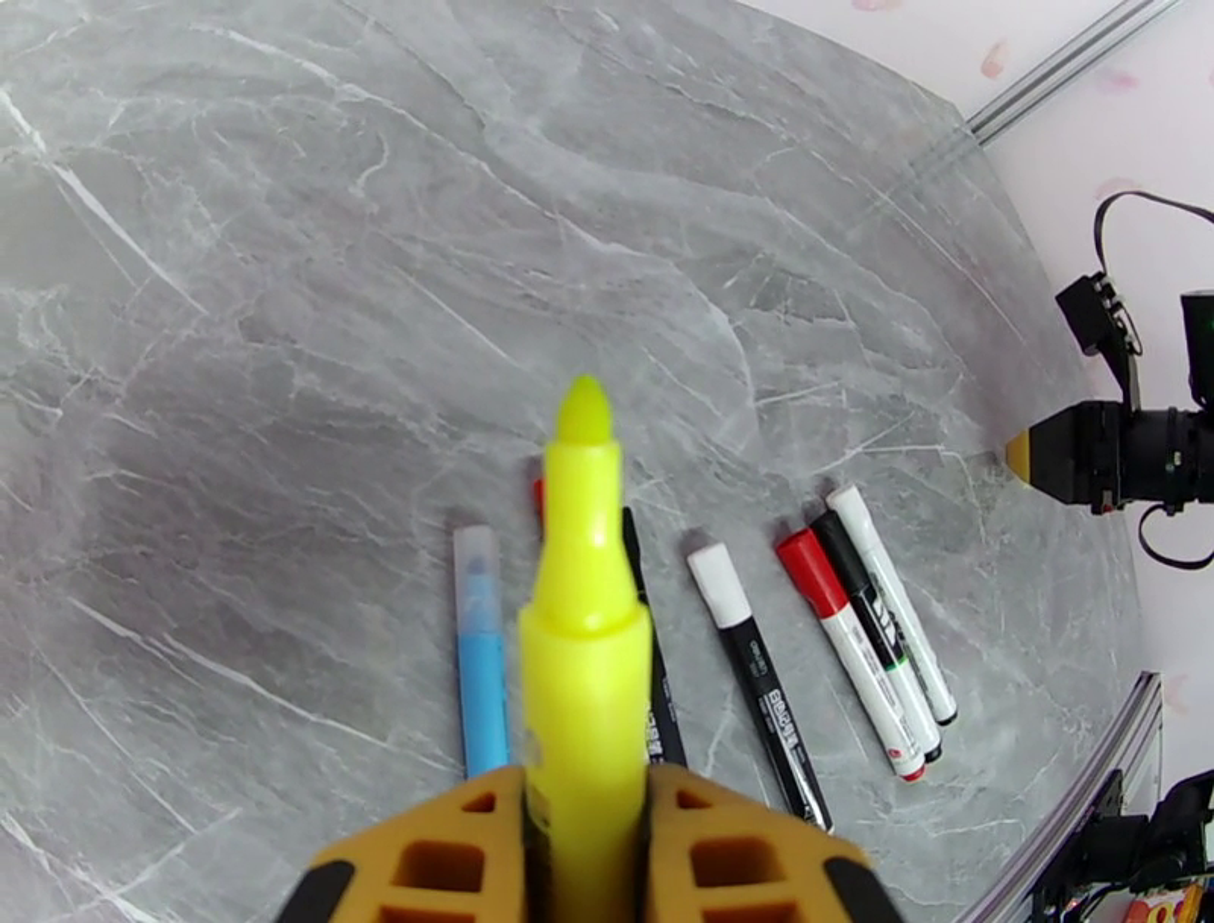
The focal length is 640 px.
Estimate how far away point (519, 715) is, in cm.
20.7
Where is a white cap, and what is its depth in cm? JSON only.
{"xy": [720, 586], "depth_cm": 23.8}
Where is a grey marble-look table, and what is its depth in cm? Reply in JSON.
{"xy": [273, 305], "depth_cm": 20.6}
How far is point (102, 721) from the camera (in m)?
0.145
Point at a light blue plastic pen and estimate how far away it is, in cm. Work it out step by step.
Position in the image: (481, 670)
Edges: (457, 652), (504, 649)
Apparent size = sqrt((504 - 457)**2 + (652 - 649)**2) = 47 px
True size ~ 1.5 cm
Distance from the camera = focal length * true size / apparent size = 640 * 1.5 / 47 = 20.4 cm
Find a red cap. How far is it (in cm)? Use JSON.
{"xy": [814, 571], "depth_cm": 25.8}
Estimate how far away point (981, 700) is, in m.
0.309
